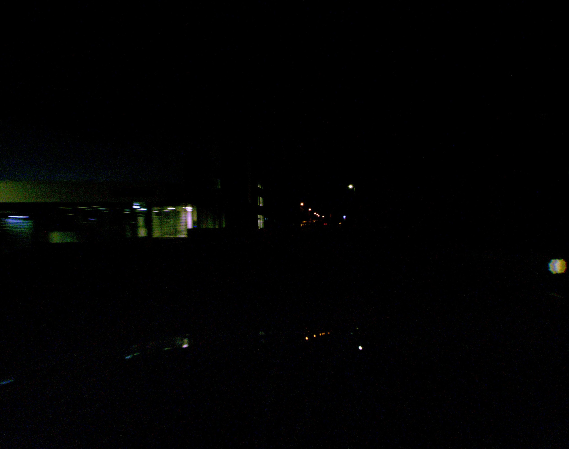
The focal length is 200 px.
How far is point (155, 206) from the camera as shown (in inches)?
760

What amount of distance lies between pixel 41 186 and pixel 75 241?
186 inches

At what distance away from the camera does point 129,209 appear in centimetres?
1815

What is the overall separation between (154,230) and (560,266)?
26014mm

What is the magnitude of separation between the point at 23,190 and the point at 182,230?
36.7 feet

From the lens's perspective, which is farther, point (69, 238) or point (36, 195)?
point (69, 238)

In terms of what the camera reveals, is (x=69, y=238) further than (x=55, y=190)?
Yes

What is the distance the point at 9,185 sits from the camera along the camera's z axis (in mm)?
15020

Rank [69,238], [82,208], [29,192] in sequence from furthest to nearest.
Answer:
1. [82,208]
2. [69,238]
3. [29,192]

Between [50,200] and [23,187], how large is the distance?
6.69ft

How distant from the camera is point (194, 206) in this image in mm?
19565

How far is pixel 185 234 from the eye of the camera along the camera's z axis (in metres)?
19.1

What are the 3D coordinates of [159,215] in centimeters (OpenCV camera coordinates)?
(-1246, -107, 1975)

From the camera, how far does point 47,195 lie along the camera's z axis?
1532 cm

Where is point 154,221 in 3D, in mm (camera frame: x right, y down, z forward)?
(-13011, -563, 19848)

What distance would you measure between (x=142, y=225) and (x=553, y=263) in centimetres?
2756

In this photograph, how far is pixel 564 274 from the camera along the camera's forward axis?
20.3 feet

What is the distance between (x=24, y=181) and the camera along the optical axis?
16313mm

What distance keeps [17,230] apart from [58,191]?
3538 mm

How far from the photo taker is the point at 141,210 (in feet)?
72.1

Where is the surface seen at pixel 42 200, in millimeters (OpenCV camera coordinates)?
(-18613, -2003, 15298)

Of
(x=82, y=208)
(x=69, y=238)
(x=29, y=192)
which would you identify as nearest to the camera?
(x=29, y=192)

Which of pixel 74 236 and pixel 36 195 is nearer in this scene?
pixel 36 195
